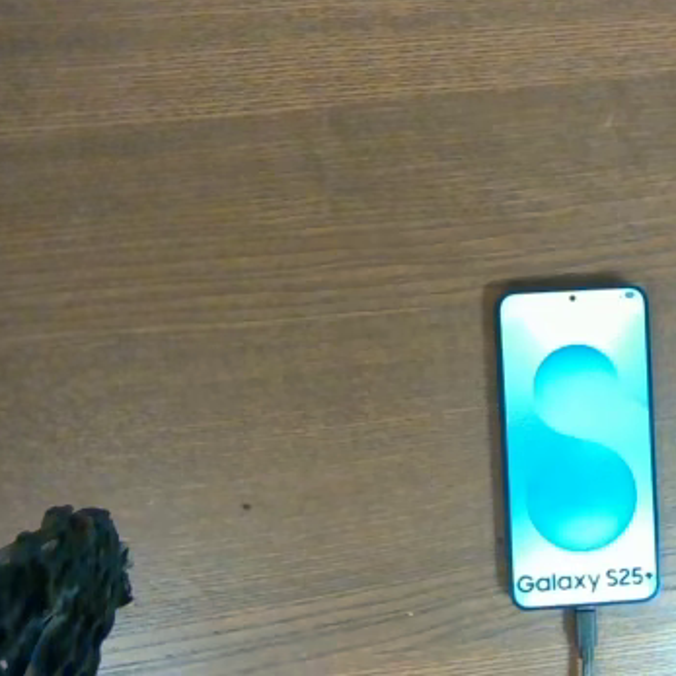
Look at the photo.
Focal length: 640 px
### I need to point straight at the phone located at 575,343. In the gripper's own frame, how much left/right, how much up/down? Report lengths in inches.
right 3 inches, down 3 inches

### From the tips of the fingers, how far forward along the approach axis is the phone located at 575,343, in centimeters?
21 centimeters

